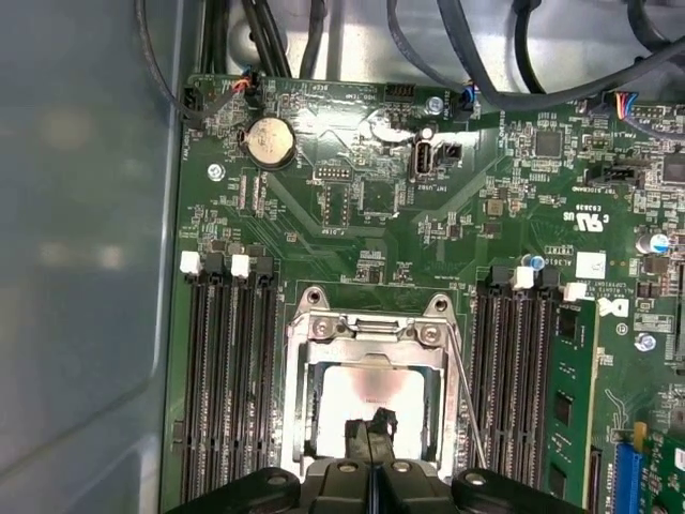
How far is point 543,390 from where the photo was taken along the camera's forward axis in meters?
0.184

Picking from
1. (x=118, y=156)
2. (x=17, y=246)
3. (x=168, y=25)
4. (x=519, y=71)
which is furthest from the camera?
(x=519, y=71)

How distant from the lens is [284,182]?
18.9 centimetres

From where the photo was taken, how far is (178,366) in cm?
18.7

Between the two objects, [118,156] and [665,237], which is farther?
[665,237]

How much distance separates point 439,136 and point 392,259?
0.059 m

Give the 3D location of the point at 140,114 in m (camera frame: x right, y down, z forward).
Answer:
(-0.074, -0.055, 0.156)

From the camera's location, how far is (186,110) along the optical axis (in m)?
0.169

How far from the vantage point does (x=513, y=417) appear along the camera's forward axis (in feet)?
0.610

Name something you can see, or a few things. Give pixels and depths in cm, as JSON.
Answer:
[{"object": "cpu", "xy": [360, 391], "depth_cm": 18.0}]

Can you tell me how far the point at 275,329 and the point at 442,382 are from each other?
0.250ft

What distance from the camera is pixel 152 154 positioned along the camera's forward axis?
0.168m

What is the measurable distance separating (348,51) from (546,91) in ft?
0.317

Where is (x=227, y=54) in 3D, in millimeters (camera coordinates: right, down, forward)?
(-55, -102, 205)

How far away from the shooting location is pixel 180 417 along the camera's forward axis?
18.7 cm

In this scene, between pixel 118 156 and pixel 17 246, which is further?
pixel 118 156

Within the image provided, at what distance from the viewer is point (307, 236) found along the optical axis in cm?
18.9

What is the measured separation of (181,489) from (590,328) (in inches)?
7.23
